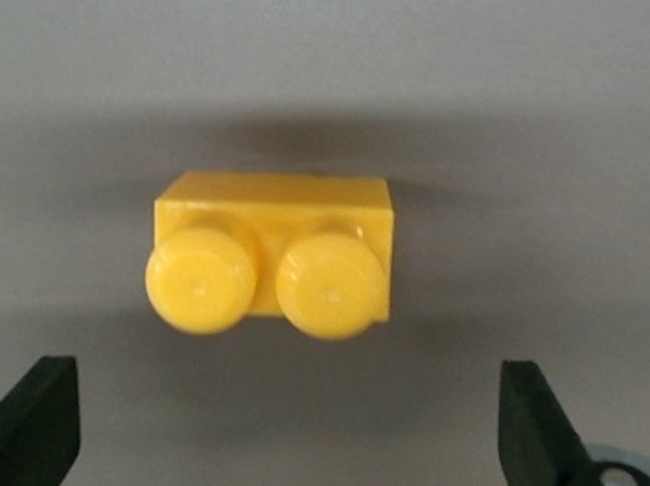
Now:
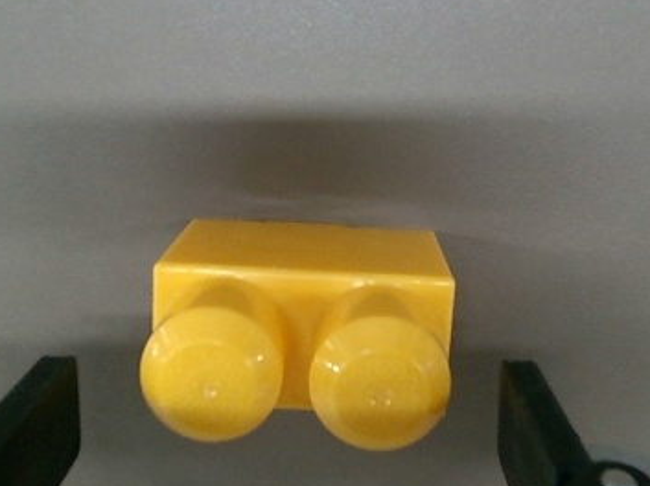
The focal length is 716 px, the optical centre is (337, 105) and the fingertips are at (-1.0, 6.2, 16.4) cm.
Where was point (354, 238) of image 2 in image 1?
[317, 182]
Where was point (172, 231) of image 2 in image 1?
[169, 182]
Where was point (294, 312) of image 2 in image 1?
[265, 235]
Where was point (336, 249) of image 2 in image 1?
[301, 189]
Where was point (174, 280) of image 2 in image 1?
[170, 212]
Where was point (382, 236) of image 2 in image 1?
[340, 181]
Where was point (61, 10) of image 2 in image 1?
[75, 0]
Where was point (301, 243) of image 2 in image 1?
[273, 187]
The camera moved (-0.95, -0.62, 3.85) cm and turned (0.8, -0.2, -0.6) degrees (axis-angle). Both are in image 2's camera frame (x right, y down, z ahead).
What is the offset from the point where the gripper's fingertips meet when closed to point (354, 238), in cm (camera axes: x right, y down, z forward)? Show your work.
Match in image 1: (317, 182)
Lens distortion: small
Without the rotation = (317, 182) rotated by (-0.8, 0.2, 0.6) degrees = (319, 192)
Parallax in y = 192 - 238 = -46 px
Pixels from centre = 192 - 105 = 87 px
Depth = (focal length * move down - pixels from centre * move ahead) / parallax = (716 * (-0.62) - 87 * 3.85) / (-46) = (-443.92 - 334.95) / (-46) = -778.87 / (-46) = 16.9 cm
Right of the camera = (x - centre x) * depth / focal length = (354 - 337) * 16.9 / 716 = 0.4 cm
Down from the camera = (y - centre y) * depth / focal length = (238 - 105) * 16.9 / 716 = 3.1 cm
From the fingertips = (right, down, depth) - fingertips = (0.4, 3.1, 16.9) - (-1.0, 6.2, 16.4) = (1.4, -3.1, 0.5) cm
Would closing now pinch that exact spot? no
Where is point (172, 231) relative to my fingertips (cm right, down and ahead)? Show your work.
Match in image 1: (169, 182)
Lens distortion: small
Without the rotation = (169, 182) rotated by (-0.8, 0.2, 0.6) degrees = (171, 190)
Parallax in y = 190 - 231 = -41 px
Pixels from centre = 190 - 105 = 85 px
Depth = (focal length * move down - pixels from centre * move ahead) / parallax = (716 * (-0.62) - 85 * 3.85) / (-41) = (-443.92 - 327.25) / (-41) = -771.17 / (-41) = 18.8 cm
Right of the camera = (x - centre x) * depth / focal length = (172 - 337) * 18.8 / 716 = -4.3 cm
Down from the camera = (y - centre y) * depth / focal length = (231 - 105) * 18.8 / 716 = 3.3 cm
From the fingertips = (right, down, depth) - fingertips = (-4.3, 3.3, 18.8) - (-1.0, 6.2, 16.4) = (-3.3, -2.9, 2.4) cm
Would closing now pinch that exact spot? no
